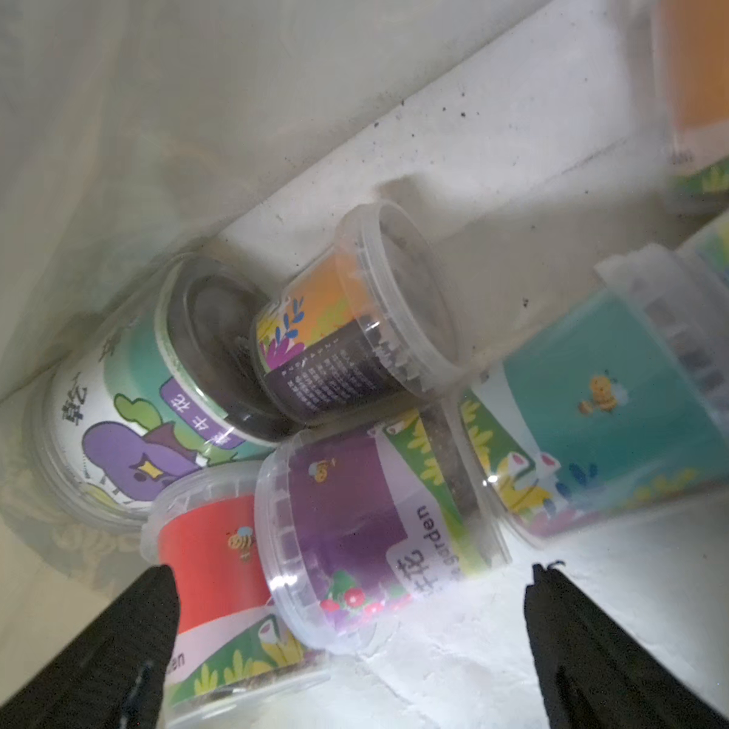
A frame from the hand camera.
Q1. Which would a vertical shutter slit moving right-to-left across the frame expose first, the red-label jar located at [212, 555] or the purple-label seed jar located at [358, 523]?
A1. the purple-label seed jar

Q2. Left or right: which direction should I push the red-label jar located at [212, 555] to close its gap with the photo's centre line?
A2. right

